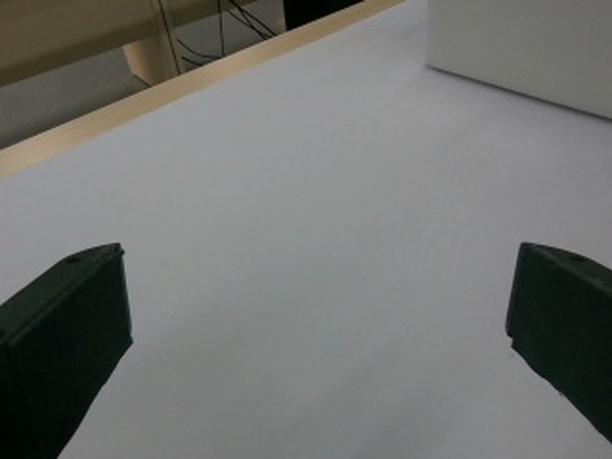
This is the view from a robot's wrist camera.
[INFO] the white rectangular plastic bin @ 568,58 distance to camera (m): 0.321
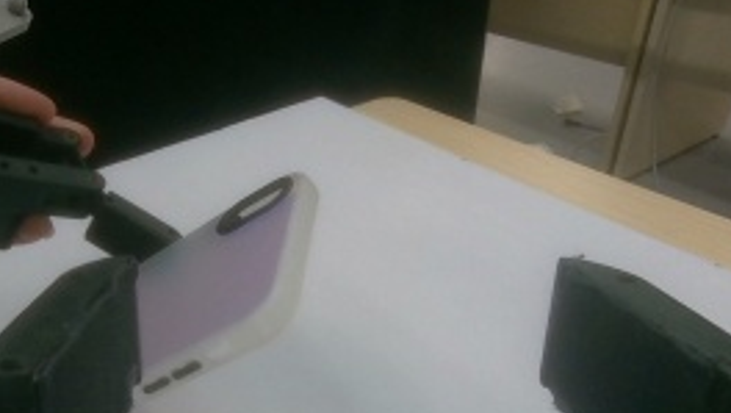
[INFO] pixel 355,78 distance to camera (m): 1.685
